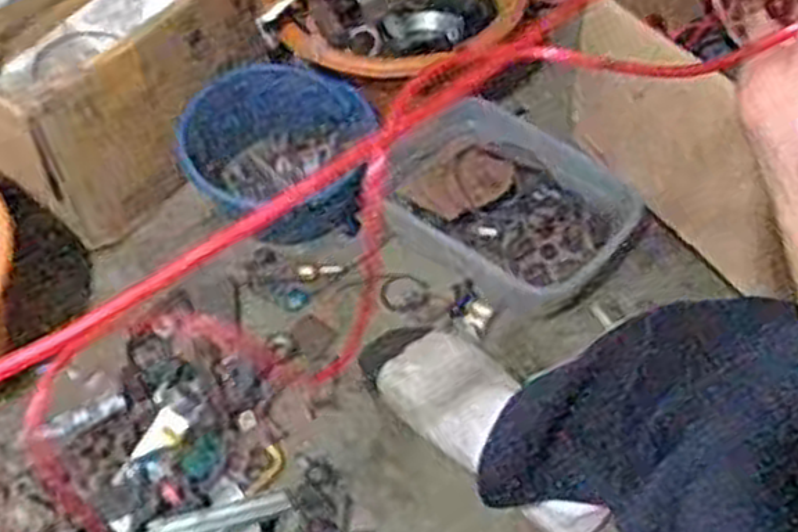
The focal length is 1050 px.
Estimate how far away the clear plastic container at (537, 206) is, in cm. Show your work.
Edges: (401, 139), (603, 279)
Real size ~ 24.6 cm
Size in pixels = sqrt((603 - 401)**2 + (279 - 139)**2) = 246 px
Depth = focal length * real size / size in pixels = 1050 * 24.6 / 246 = 105.0 cm
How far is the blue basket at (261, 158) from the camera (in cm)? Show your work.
Edges: (176, 125), (378, 125)
Real size ~ 20.0 cm
Size in pixels = 378 - 176 = 202 px
Depth = focal length * real size / size in pixels = 1050 * 20.0 / 202 = 104.0 cm
